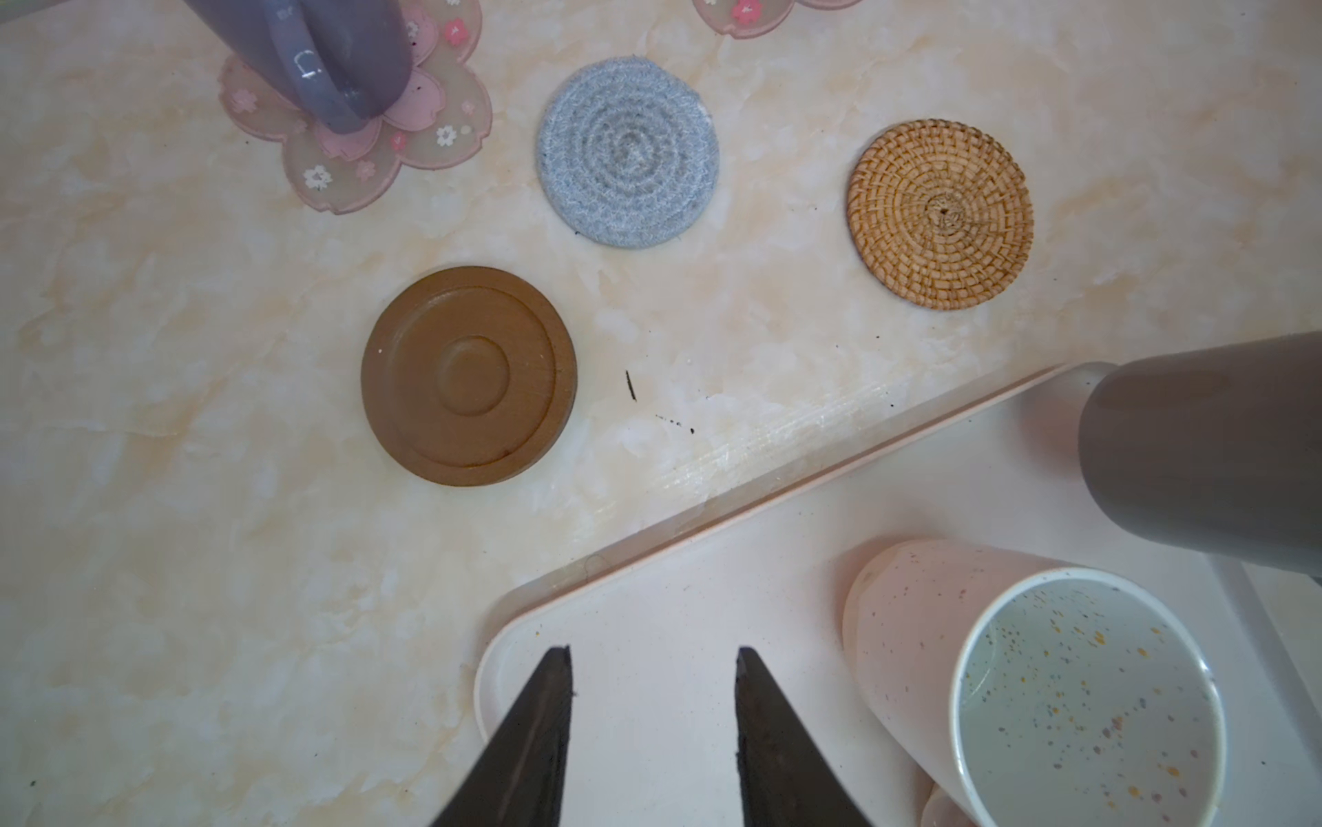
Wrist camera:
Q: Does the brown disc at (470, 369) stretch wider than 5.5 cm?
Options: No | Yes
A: Yes
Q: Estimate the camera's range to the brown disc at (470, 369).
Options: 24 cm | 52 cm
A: 24 cm
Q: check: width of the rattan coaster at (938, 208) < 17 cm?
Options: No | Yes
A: Yes
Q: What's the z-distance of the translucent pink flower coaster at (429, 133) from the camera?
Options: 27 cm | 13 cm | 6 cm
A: 27 cm
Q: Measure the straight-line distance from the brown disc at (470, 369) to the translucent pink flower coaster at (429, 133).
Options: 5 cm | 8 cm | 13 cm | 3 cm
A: 13 cm
